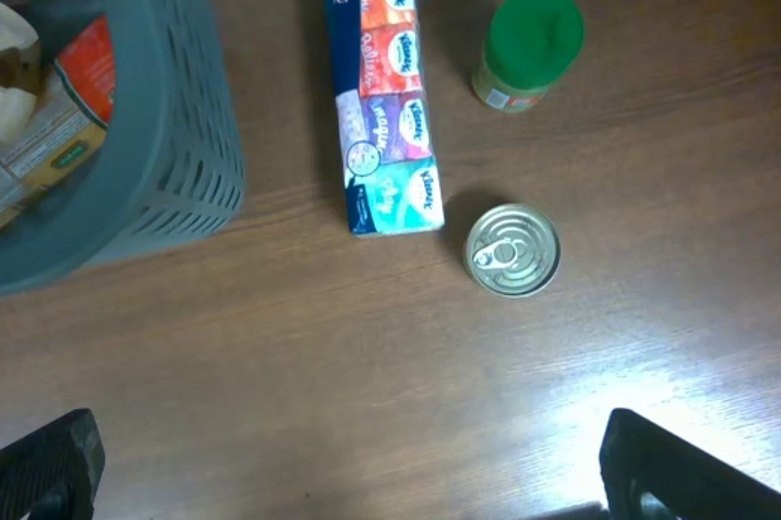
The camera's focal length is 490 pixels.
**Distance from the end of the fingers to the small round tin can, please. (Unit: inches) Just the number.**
12.9

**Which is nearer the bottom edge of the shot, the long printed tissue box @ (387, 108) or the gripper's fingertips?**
the gripper's fingertips

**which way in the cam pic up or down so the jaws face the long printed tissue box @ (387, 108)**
up

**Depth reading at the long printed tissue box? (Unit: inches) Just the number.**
14.9

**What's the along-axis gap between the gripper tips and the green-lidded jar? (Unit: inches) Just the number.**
12.0

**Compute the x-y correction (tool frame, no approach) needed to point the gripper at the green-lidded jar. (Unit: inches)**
right by 4.9 and up by 2.4

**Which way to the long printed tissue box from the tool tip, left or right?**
right

